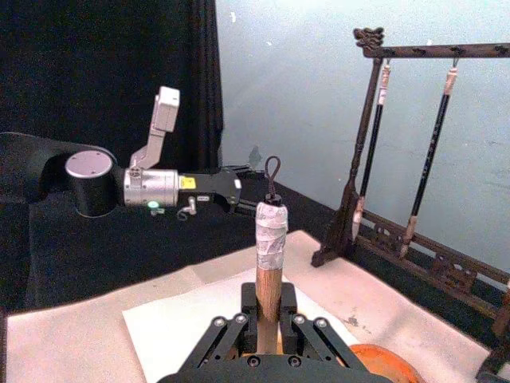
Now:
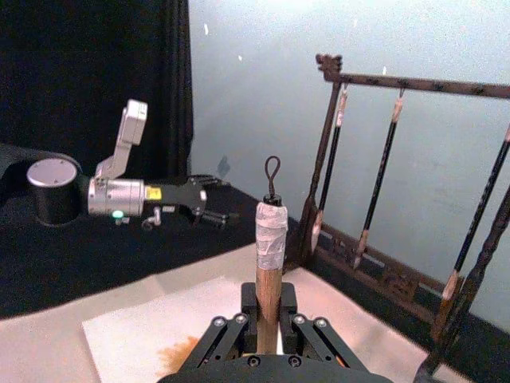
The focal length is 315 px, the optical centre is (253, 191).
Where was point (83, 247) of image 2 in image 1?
[121, 239]
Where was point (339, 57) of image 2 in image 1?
[380, 30]
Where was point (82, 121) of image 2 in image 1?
[116, 116]
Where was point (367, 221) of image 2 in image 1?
[415, 206]
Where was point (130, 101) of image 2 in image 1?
[162, 88]
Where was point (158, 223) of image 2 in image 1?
[193, 212]
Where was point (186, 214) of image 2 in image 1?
[221, 203]
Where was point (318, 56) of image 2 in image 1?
[356, 30]
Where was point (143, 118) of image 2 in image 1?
[175, 104]
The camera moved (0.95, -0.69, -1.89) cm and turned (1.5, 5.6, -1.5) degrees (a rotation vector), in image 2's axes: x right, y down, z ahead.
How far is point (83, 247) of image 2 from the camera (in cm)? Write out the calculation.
Same point in image 1: (121, 239)
Lens distortion: small
With the camera's turn undone = (121, 239) rotated by (-1.5, -5.6, 1.5) degrees = (81, 246)
Parallax in x = 81 - 83 = -2 px, too small to triangulate
Estimated depth ≈ 59.0 cm
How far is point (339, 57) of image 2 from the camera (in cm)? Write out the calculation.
Same point in image 1: (380, 30)
Lens distortion: small
With the camera's turn undone = (380, 30) rotated by (-1.5, -5.6, 1.5) degrees = (348, 48)
Parallax in x = 348 - 339 = 9 px, too small to triangulate
Estimated depth ≈ 46.2 cm
